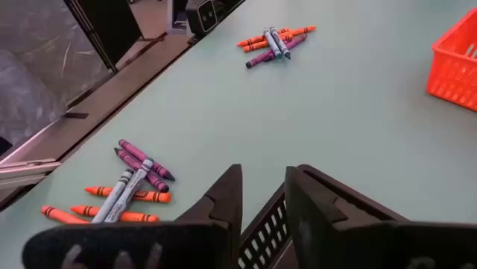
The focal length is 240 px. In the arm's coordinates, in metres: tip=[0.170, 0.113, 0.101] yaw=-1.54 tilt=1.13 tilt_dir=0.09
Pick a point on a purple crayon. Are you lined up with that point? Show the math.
Purple crayon: at (158, 168)
Going straight down, the gripper lands at: (269, 228)
Gap right in the image ≈ -0.107 m
Gap up in the image ≈ 0.083 m
Image right, in the arm's axes = (cos(yaw), sin(yaw)) = (cos(-1.54), sin(-1.54)) = (0.031, -1.000)
Image up, in the arm's axes = (-sin(yaw), cos(yaw)) = (1.000, 0.031)
Move = gap right · image right + gap up · image up = -0.107 · (0.031, -1.000) + 0.083 · (1.000, 0.031) = (0.080, 0.110) m
Target = tip + move = (0.170, 0.113) + (0.080, 0.110) = (0.250, 0.223) m
Distance to move = √(0.080² + 0.110²) = 0.136 m
Lined up (within 0.02 m)? 0.136 ≥ 0.02, so no
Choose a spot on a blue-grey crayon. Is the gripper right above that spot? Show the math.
Blue-grey crayon: at (136, 181)
Going straight down, the gripper lands at: (269, 228)
Gap right in the image ≈ -0.123 m
Gap up in the image ≈ 0.066 m
Image right, in the arm's axes = (cos(yaw), sin(yaw)) = (cos(-1.54), sin(-1.54)) = (0.031, -1.000)
Image up, in the arm's axes = (-sin(yaw), cos(yaw)) = (1.000, 0.031)
Move = gap right · image right + gap up · image up = -0.123 · (0.031, -1.000) + 0.066 · (1.000, 0.031) = (0.062, 0.125) m
Target = tip + move = (0.170, 0.113) + (0.062, 0.125) = (0.232, 0.238) m
Distance to move = √(0.062² + 0.125²) = 0.140 m
Lined up (within 0.02 m)? 0.140 ≥ 0.02, so no
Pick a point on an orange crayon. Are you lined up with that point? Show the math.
Orange crayon: at (54, 213)
Going straight down, the gripper lands at: (269, 228)
Gap right in the image ≈ -0.201 m
Gap up in the image ≈ 0.041 m
Image right, in the arm's axes = (cos(yaw), sin(yaw)) = (cos(-1.54), sin(-1.54)) = (0.031, -1.000)
Image up, in the arm's axes = (-sin(yaw), cos(yaw)) = (1.000, 0.031)
Move = gap right · image right + gap up · image up = -0.201 · (0.031, -1.000) + 0.041 · (1.000, 0.031) = (0.035, 0.202) m
Target = tip + move = (0.170, 0.113) + (0.035, 0.202) = (0.205, 0.315) m
Distance to move = √(0.035² + 0.202²) = 0.205 m
Lined up (within 0.02 m)? 0.205 ≥ 0.02, so no
